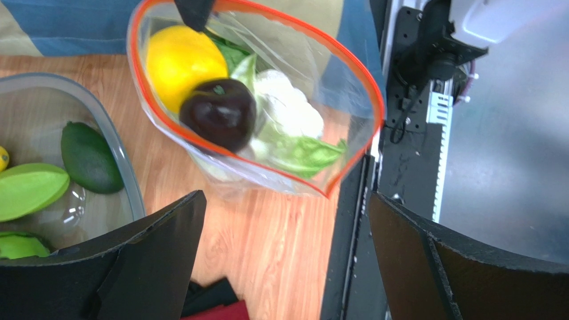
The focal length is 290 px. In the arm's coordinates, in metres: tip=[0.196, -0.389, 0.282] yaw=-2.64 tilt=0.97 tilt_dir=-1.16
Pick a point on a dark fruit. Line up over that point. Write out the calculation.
Dark fruit: at (218, 111)
Going straight down, the gripper lands at: (263, 192)
Gap right in the image ~ -0.045 m
Gap up in the image ~ 0.063 m
Image right, in the arm's axes = (cos(yaw), sin(yaw)) = (cos(-2.64), sin(-2.64)) = (-0.877, -0.481)
Image up, in the arm's axes = (-sin(yaw), cos(yaw)) = (0.481, -0.877)
Move = gap right * image right + gap up * image up = -0.045 * (-0.877, -0.481) + 0.063 * (0.481, -0.877) = (0.070, -0.034) m
Goal = tip + move = (0.196, -0.389) + (0.070, -0.034) = (0.266, -0.423) m
Length of the move = sqrt(0.070**2 + (-0.034)**2) = 0.078 m
Lined up before the move (within 0.02 m)? 0.078 >= 0.02, so no
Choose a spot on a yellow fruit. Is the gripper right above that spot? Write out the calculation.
Yellow fruit: at (184, 57)
Going straight down, the gripper lands at: (263, 192)
Gap right in the image ~ -0.076 m
Gap up in the image ~ 0.113 m
Image right, in the arm's axes = (cos(yaw), sin(yaw)) = (cos(-2.64), sin(-2.64)) = (-0.877, -0.481)
Image up, in the arm's axes = (-sin(yaw), cos(yaw)) = (0.481, -0.877)
Move = gap right * image right + gap up * image up = -0.076 * (-0.877, -0.481) + 0.113 * (0.481, -0.877) = (0.121, -0.063) m
Goal = tip + move = (0.196, -0.389) + (0.121, -0.063) = (0.317, -0.452) m
Length of the move = sqrt(0.121**2 + (-0.063)**2) = 0.136 m
Lined up (within 0.02 m)? 0.136 >= 0.02, so no
